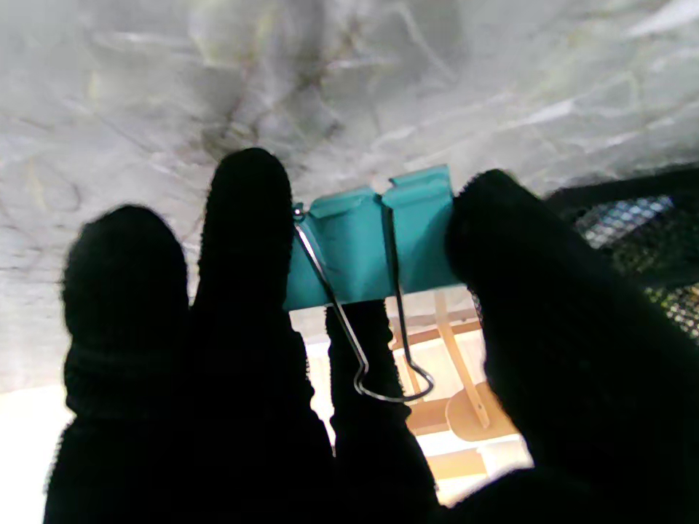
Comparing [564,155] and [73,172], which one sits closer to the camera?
[73,172]

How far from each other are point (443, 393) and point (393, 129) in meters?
0.384

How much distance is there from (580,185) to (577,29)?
88 mm

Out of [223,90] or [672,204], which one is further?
[672,204]

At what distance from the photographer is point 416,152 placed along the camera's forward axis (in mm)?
114

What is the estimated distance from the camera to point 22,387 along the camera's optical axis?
397 millimetres

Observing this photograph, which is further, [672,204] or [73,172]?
[672,204]

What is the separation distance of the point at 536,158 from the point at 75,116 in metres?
0.127

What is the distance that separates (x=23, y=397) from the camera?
0.415 m

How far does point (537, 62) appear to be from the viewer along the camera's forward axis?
9.0 centimetres

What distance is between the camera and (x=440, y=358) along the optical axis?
17.78 inches

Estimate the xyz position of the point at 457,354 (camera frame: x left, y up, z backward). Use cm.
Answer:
(-11.6, -10.1, -45.2)

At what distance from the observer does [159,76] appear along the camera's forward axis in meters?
0.070

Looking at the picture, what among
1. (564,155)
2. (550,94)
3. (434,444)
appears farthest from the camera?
(434,444)

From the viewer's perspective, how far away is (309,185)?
4.70 inches

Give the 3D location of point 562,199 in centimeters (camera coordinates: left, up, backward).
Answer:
(-8.0, 2.4, -16.1)

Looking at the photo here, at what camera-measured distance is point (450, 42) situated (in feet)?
0.260

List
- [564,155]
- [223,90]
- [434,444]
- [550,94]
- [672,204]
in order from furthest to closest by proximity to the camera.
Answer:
[434,444] → [672,204] → [564,155] → [550,94] → [223,90]

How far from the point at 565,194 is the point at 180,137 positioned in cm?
14.0

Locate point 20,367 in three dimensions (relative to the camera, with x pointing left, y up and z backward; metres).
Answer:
(0.271, -0.087, -0.295)

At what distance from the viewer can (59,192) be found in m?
0.095

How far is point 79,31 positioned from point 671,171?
7.59 inches
